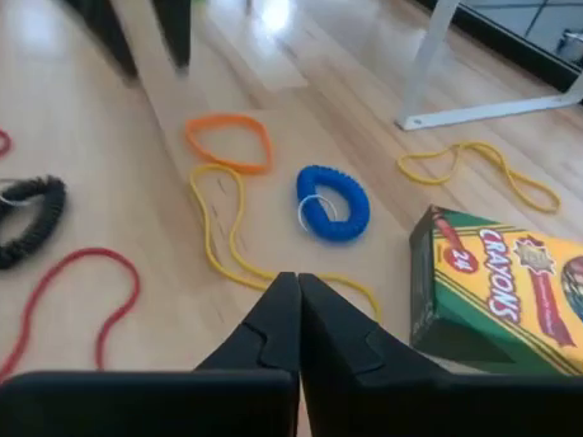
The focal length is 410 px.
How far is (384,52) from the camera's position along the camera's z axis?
42.3 cm

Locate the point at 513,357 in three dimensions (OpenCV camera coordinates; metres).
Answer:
(0.093, 0.058, 0.178)

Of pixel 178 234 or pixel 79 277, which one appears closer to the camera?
pixel 79 277

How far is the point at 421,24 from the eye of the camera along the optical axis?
500 mm

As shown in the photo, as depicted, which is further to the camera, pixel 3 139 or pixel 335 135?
pixel 335 135

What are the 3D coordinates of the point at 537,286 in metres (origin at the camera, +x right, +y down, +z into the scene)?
(0.112, 0.031, 0.195)

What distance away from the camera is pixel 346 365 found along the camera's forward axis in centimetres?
6.2

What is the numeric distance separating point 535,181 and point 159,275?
267 millimetres

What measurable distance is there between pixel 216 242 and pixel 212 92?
0.153m

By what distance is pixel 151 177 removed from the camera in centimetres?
24.0

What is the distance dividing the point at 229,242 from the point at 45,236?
0.298ft

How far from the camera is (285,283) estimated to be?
0.097 m

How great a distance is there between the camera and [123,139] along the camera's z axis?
0.260 m

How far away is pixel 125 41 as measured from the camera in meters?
0.189

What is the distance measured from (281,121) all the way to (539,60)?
30.7 cm

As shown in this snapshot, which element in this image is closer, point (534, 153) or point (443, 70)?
point (534, 153)

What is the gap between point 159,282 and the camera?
19.2 centimetres
